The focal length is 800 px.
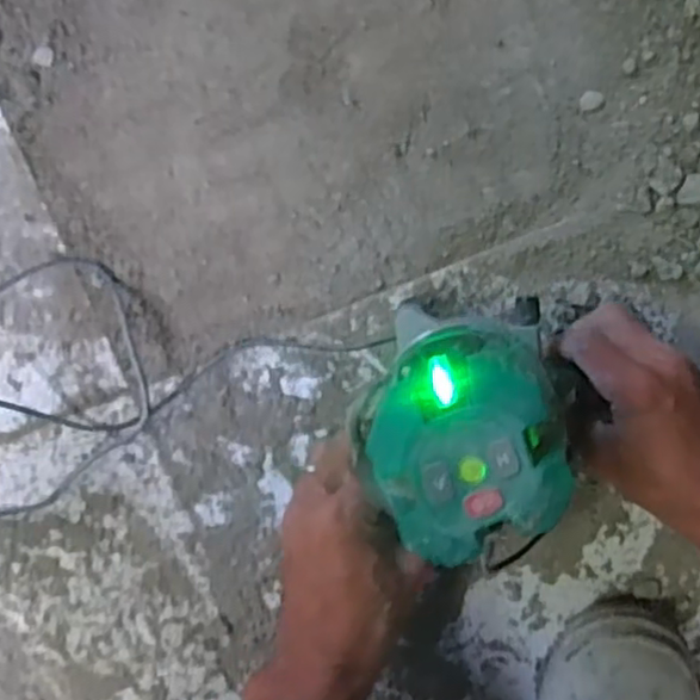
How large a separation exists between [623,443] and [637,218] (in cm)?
14.4

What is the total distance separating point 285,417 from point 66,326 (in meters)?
0.14

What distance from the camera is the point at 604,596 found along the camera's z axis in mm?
511

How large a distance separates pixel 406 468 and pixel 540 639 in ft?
0.88

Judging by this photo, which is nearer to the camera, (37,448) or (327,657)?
(327,657)

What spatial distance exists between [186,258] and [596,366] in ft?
0.85

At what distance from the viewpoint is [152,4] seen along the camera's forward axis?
1.686 ft

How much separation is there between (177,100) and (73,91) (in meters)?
0.06

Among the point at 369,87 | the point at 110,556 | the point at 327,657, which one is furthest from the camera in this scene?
the point at 110,556

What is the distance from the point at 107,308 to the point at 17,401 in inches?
3.07

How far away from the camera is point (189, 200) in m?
0.52

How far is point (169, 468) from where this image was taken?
0.54m

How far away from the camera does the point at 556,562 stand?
513 mm

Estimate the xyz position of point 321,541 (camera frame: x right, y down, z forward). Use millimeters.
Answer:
(-9, 102, 448)

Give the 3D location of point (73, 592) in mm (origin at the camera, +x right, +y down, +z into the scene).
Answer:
(-161, 149, 559)

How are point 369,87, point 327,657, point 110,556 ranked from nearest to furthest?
point 327,657
point 369,87
point 110,556

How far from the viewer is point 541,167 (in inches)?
19.18

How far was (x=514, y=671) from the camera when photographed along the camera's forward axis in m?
0.53

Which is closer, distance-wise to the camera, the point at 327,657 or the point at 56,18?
the point at 327,657

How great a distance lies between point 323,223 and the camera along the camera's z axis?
1.677 feet

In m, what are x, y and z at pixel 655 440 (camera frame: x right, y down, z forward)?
(0.165, 0.049, 0.408)

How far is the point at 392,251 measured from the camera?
1.665ft
